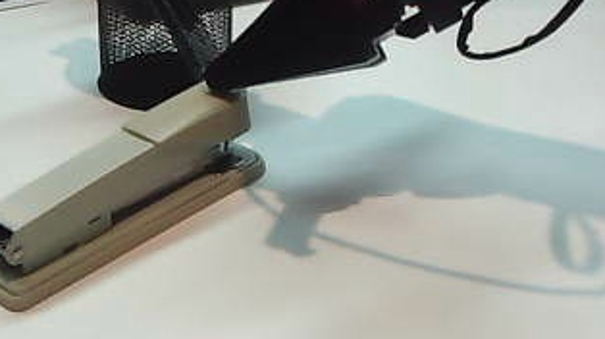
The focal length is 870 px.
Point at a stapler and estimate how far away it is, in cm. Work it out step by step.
Pixel: (168, 164)
Edge pixels: (85, 151), (137, 243)
Span in the image = sqrt((137 - 85)^2 + (243 - 151)^2) = 106 px
Physical span ≈ 4.7 cm
Depth = focal length * physical span / span in the image = 870 * 4.7 / 106 = 38.6 cm
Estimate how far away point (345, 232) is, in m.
0.399
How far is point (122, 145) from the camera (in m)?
0.383
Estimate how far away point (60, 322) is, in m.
0.346
